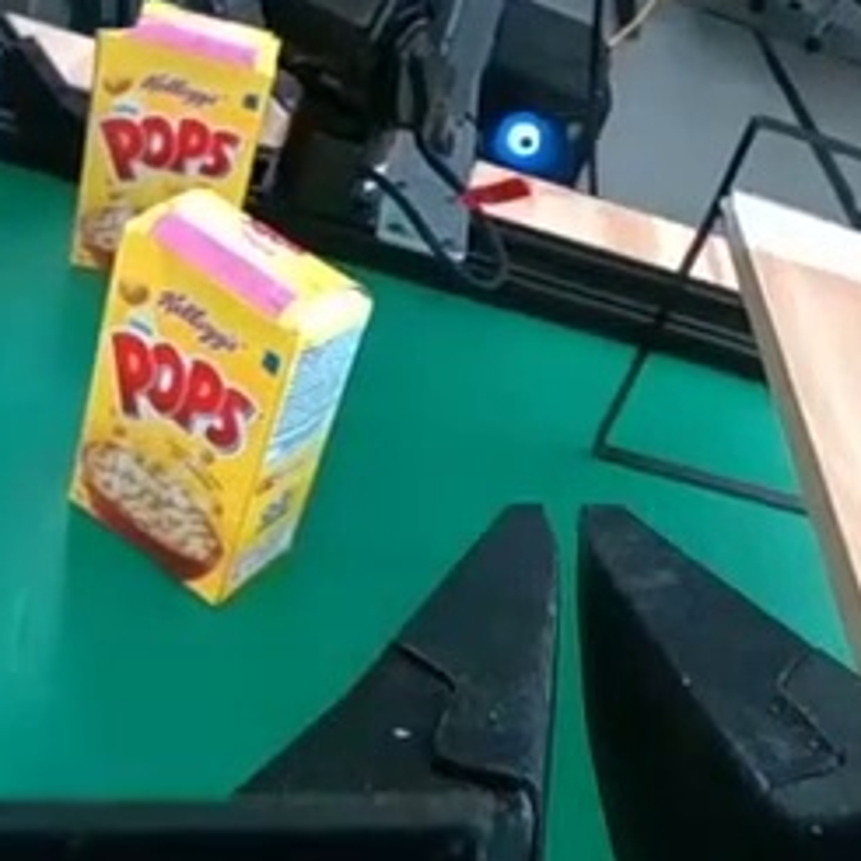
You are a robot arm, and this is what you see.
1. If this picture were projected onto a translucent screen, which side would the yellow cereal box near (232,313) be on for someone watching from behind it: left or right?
right
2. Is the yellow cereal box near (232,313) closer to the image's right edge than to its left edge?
no
